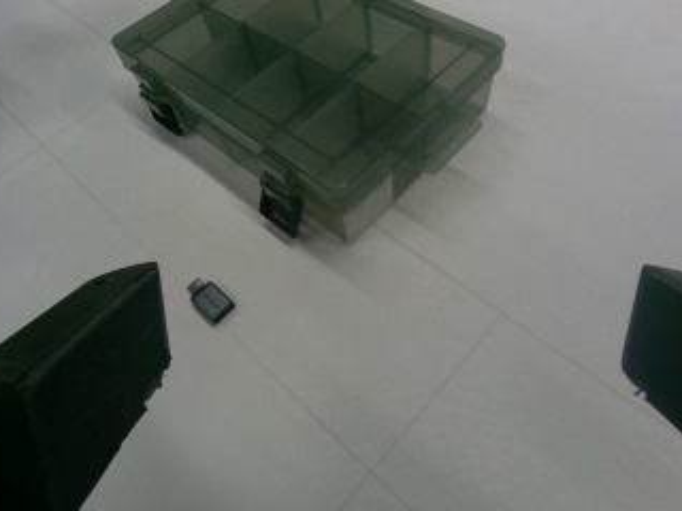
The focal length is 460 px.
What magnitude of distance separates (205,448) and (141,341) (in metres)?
0.15

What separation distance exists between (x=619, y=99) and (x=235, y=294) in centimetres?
25.1

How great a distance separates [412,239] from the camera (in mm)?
243

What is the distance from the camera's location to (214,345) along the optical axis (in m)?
0.23

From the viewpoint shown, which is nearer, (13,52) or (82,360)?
(82,360)

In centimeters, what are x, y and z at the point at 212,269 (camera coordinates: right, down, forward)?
(-6.9, 0.7, 25.1)

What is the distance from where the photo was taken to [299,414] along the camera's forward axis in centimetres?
20.7

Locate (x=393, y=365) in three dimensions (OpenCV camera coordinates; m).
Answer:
(0.024, 0.050, 0.212)

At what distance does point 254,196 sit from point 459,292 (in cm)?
12.9

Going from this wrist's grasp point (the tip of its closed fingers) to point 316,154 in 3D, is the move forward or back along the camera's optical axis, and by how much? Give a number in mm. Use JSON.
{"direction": "forward", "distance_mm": 103}

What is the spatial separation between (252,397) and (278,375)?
1.5cm

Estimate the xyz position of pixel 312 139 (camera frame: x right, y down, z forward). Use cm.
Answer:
(-1.4, -5.8, 23.3)

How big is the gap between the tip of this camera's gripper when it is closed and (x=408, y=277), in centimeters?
12.3

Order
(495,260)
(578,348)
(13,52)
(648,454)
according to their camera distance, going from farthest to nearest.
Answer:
(13,52) → (495,260) → (578,348) → (648,454)

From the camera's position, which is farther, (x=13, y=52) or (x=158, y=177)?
(x=13, y=52)

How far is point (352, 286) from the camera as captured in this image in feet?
0.77

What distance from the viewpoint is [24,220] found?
0.29 meters

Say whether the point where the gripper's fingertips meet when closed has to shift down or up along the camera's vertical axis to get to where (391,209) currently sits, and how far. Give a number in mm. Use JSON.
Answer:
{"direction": "up", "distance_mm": 31}

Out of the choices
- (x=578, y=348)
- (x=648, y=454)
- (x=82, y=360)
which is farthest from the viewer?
(x=578, y=348)

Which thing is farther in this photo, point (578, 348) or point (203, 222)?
point (203, 222)

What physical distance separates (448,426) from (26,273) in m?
0.24

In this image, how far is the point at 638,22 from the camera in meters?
0.30

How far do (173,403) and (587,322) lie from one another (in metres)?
0.20

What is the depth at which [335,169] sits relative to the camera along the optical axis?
209 millimetres

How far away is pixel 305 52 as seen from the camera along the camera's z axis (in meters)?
0.28

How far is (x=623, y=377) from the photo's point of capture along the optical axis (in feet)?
0.64

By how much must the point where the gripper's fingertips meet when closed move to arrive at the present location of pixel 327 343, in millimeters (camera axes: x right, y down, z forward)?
(-18, 36, 110)
